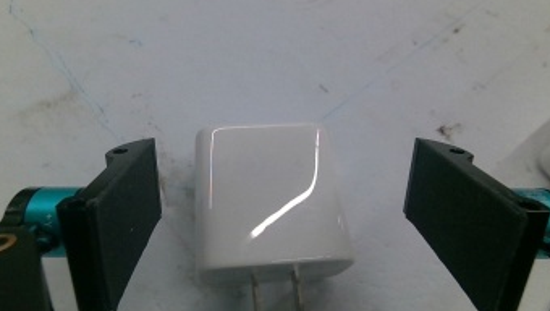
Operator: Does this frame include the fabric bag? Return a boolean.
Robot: false
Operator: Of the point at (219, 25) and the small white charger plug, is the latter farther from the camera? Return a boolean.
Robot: false
